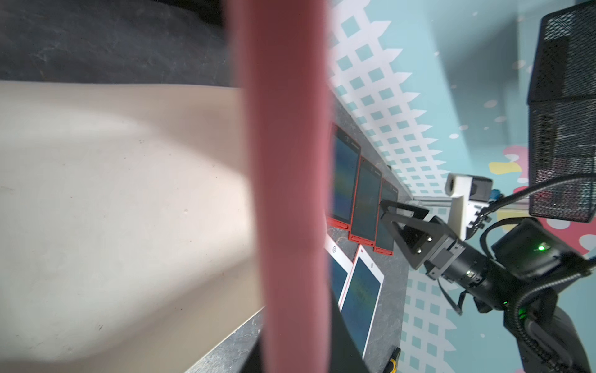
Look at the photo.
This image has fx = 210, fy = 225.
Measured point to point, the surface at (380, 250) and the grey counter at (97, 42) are 71.6 cm apart.
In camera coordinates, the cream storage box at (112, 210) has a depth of 21.6 cm.
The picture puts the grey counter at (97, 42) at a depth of 22.3 cm.
